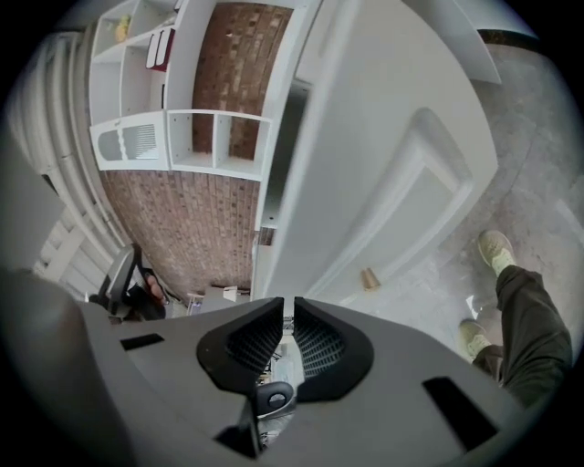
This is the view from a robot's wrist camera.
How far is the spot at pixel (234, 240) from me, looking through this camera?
~138 centimeters
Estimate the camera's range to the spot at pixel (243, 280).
~201 centimeters
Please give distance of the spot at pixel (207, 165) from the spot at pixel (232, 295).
~159 centimeters
